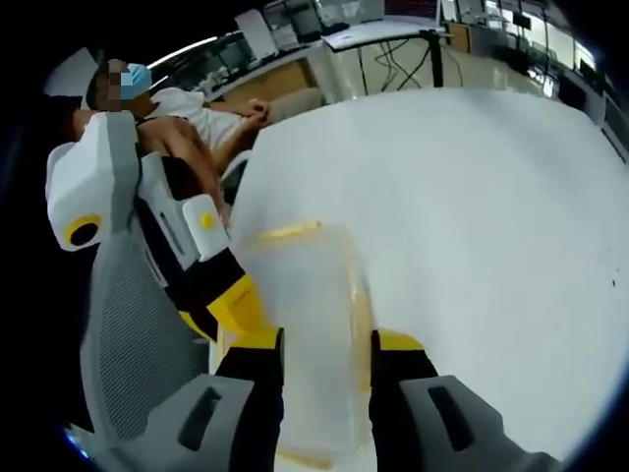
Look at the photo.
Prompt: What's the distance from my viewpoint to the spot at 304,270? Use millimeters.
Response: Close to 223mm.

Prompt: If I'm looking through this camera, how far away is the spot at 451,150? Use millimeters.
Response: That's 232mm.

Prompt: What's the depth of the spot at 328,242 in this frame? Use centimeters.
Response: I'd estimate 22.9cm.

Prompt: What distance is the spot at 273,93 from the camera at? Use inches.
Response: Estimated at 55.5in.

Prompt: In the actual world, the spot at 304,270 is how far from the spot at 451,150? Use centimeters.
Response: It comes to 25.4cm.

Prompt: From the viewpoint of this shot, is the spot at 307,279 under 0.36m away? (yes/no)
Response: Yes

